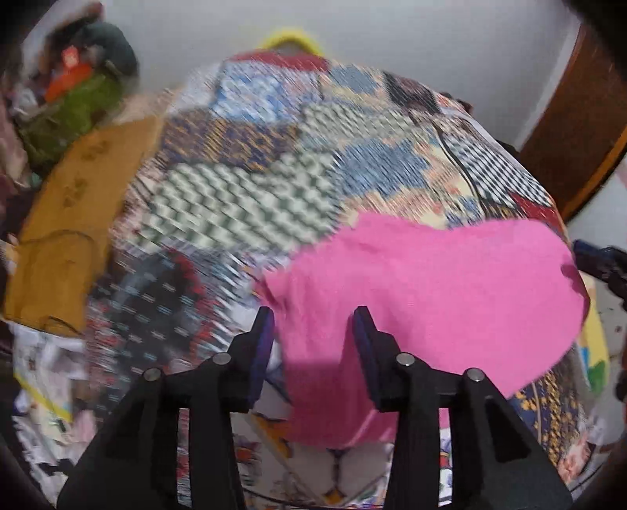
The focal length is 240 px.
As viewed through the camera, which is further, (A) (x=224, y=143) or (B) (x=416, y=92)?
(B) (x=416, y=92)

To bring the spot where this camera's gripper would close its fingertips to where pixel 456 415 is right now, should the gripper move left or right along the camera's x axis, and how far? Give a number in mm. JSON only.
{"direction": "right", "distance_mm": 46}

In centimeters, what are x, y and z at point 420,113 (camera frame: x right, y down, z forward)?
(25.1, -33.0, 46.1)

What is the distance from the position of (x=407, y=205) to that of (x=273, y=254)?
0.138 meters

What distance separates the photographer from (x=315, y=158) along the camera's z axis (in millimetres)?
284

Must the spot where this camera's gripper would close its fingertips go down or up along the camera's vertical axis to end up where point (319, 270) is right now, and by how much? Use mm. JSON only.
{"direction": "up", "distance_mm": 24}

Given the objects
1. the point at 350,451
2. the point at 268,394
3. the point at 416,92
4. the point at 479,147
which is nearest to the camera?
the point at 350,451

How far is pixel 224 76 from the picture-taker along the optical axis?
15.36 inches

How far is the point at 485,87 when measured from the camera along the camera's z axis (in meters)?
1.106

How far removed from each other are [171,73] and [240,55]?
90.5 centimetres

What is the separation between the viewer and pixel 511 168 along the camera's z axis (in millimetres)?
306

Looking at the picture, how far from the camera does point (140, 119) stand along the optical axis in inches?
16.29

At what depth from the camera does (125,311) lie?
0.160 meters

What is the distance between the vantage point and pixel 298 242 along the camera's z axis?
22.0cm

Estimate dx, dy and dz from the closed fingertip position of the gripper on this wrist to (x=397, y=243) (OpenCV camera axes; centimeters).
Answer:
(6.4, -4.2, 4.8)

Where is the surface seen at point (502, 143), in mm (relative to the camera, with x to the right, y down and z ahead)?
(1788, -1042, 1584)

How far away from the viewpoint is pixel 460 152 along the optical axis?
289mm

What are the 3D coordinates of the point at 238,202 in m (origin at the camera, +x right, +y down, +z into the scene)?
(-0.087, -0.058, 0.261)

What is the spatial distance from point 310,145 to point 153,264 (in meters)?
0.261

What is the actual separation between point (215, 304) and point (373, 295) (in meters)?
0.130

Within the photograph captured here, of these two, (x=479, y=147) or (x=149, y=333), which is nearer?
(x=149, y=333)

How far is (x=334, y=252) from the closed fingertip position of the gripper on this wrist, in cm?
5.4

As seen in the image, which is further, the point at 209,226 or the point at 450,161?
the point at 450,161

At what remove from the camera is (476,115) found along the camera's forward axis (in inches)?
52.97

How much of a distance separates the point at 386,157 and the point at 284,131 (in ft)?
0.687

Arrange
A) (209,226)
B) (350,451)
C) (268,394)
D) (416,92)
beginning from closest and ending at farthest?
(350,451) < (268,394) < (209,226) < (416,92)
